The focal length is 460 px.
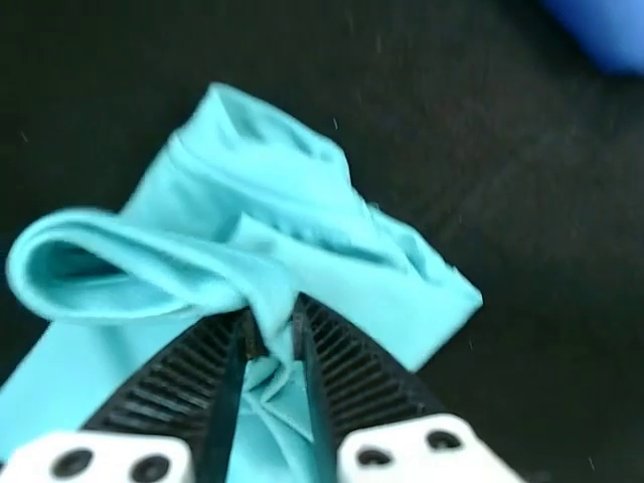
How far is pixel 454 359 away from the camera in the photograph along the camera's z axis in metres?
0.171

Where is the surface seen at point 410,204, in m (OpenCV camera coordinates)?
(0.036, -0.011, 0.168)

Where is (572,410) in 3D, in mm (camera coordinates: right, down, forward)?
(96, 64, 169)

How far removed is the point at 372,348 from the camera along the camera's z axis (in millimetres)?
104

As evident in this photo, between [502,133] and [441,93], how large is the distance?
0.085 ft

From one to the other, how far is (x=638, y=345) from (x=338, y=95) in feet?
0.462

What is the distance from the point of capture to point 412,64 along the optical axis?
16.4cm

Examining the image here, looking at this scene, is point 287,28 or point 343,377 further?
point 287,28

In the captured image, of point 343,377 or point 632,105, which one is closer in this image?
point 343,377

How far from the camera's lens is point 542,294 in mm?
166

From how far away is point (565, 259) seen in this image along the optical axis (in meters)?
0.165

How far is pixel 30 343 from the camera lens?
0.615 feet

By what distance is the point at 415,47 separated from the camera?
163 mm

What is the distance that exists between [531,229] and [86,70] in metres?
0.176

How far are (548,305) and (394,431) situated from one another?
11.3 cm

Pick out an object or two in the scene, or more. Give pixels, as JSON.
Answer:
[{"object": "teal shirt", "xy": [293, 243]}]

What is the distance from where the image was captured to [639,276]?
0.163 metres
